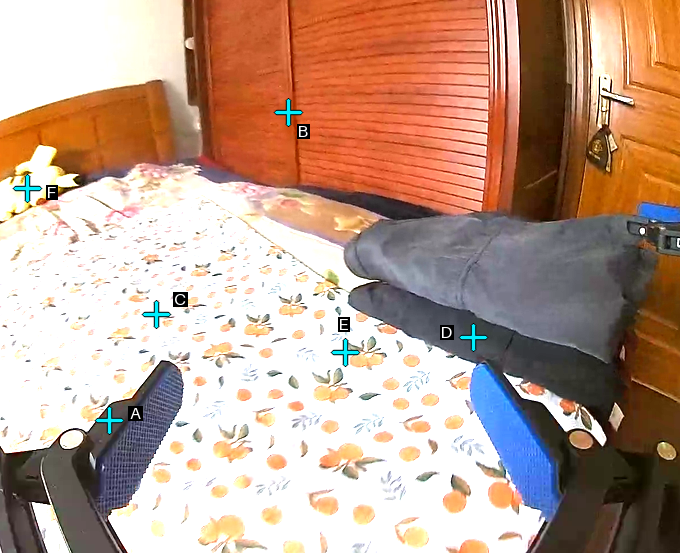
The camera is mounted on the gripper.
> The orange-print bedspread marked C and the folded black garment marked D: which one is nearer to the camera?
the folded black garment
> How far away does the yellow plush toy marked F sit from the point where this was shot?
108.4 cm
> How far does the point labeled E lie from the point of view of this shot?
45.8 cm
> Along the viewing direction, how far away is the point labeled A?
7.3 cm
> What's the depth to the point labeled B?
105.5 cm
